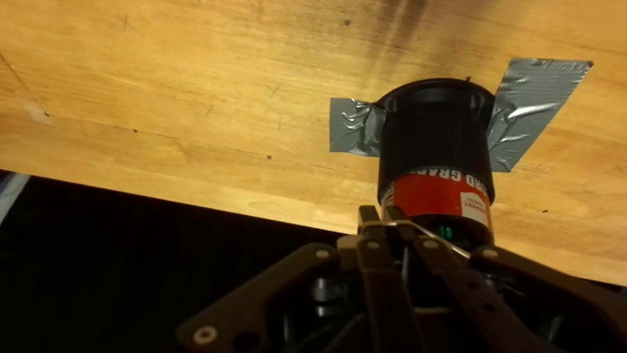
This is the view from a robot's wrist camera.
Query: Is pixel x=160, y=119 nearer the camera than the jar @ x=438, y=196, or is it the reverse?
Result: Looks like the jar @ x=438, y=196.
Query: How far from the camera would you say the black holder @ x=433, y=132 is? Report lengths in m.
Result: Close to 0.246 m.
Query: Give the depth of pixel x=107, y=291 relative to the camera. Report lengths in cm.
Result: Roughly 61.1 cm.
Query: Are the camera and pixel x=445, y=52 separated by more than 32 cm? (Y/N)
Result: N.
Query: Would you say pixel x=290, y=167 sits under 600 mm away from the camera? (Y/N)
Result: Y.
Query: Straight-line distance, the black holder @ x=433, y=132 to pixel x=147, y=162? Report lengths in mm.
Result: They're about 319 mm apart.
